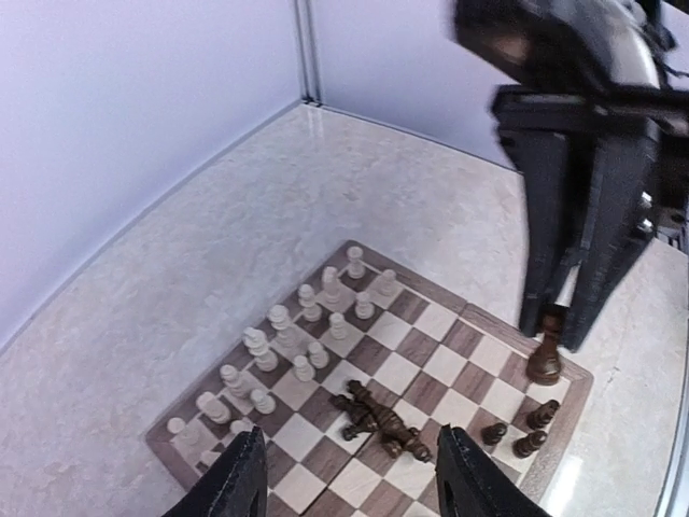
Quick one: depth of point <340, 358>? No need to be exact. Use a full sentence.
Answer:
Point <340, 358> is at a depth of 13 in.
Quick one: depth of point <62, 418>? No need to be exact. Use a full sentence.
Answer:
Point <62, 418> is at a depth of 12 in.
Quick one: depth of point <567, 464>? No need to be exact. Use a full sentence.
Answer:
Point <567, 464> is at a depth of 10 in.
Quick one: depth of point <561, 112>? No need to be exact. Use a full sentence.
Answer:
Point <561, 112> is at a depth of 5 in.
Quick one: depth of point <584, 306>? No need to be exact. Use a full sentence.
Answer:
Point <584, 306> is at a depth of 4 in.
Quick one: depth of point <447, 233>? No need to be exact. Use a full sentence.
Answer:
Point <447, 233> is at a depth of 17 in.
